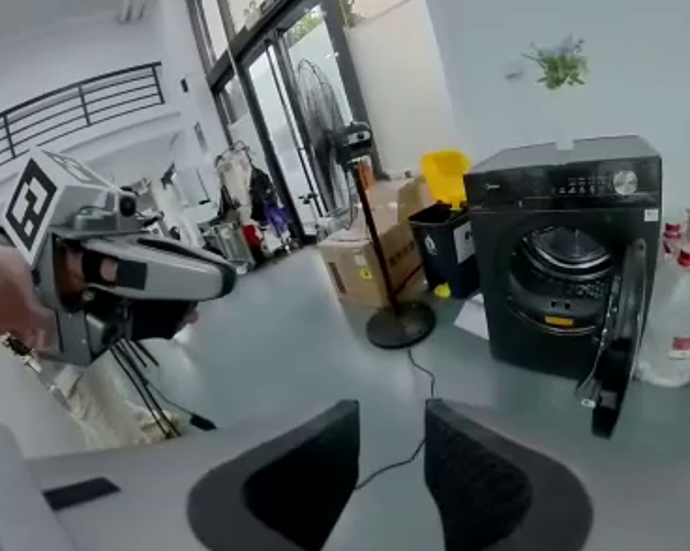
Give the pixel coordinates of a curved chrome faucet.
Not in this picture.
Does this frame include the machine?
Yes.
